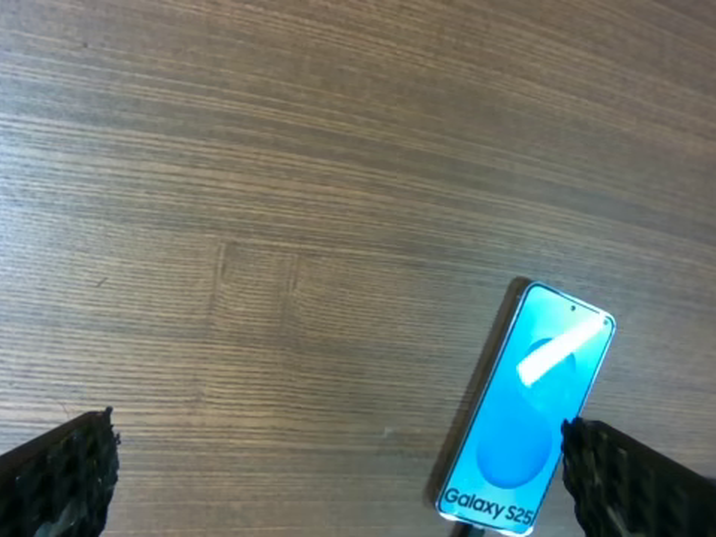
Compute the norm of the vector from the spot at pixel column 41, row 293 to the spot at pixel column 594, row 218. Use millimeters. 303 mm.
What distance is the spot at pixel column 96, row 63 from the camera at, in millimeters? 214 mm.
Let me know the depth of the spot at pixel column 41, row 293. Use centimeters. 21.6 cm.
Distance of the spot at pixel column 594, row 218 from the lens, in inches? 11.7 in.
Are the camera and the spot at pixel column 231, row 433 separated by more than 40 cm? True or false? False.
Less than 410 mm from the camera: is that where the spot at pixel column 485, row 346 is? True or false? True.
